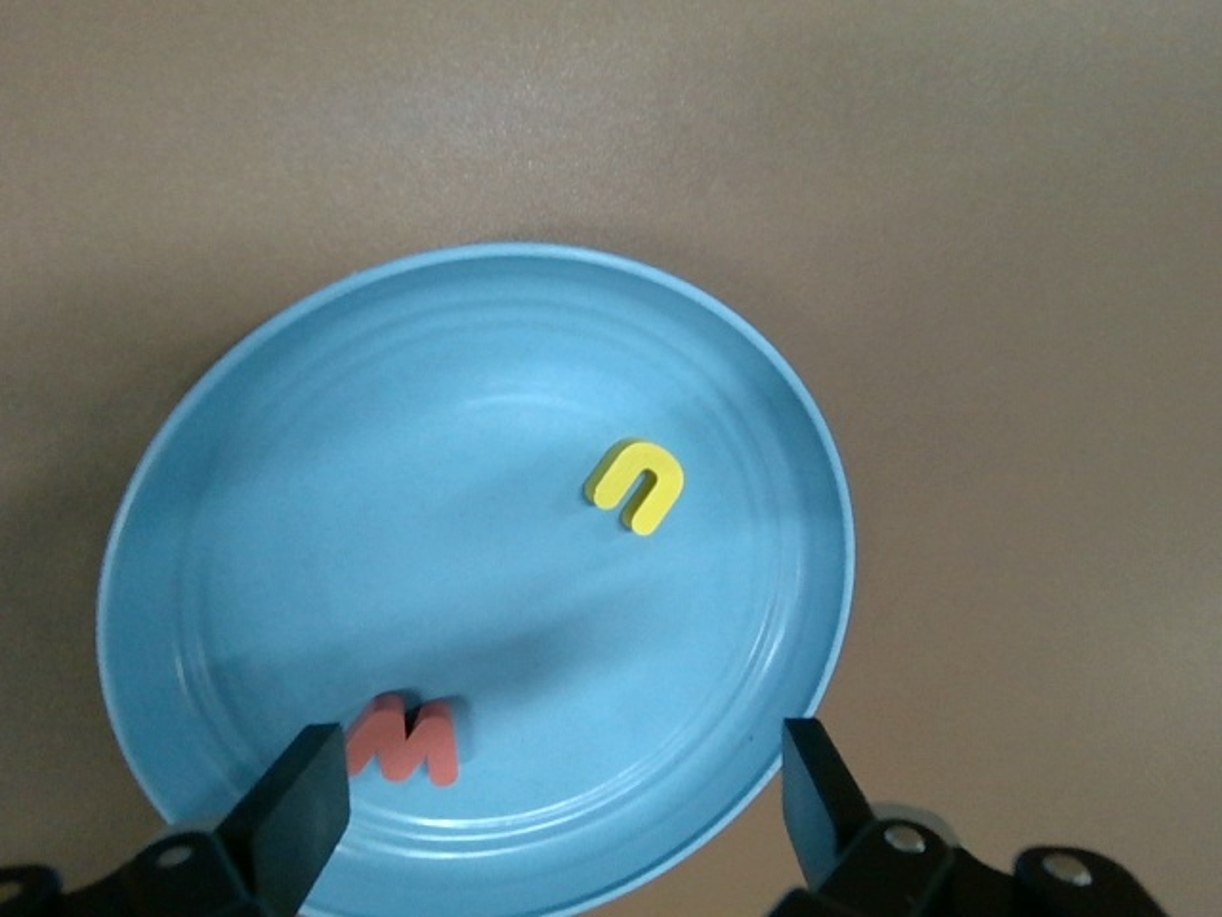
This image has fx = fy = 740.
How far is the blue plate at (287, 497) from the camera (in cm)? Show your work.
Physical size ≈ 19.3 cm
Edge pixels: (100, 580), (852, 580)
Size in pixels = 852 − 100 = 752 px
Depth = focal length × physical size / size in pixels = 740 × 19.3 / 752 = 19.0 cm
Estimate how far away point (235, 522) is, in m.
0.18
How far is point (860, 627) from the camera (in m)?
0.26
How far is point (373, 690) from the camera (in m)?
0.21
